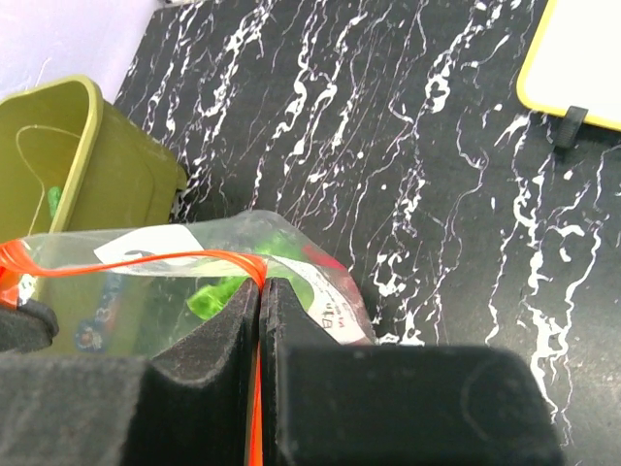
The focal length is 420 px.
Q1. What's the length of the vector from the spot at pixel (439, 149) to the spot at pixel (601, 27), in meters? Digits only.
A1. 0.147

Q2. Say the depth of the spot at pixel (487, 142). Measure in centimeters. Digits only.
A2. 39.3

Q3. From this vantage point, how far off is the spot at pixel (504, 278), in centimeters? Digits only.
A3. 35.0

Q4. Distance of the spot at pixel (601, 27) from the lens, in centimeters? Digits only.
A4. 31.7

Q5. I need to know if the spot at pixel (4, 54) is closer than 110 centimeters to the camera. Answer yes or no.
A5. yes

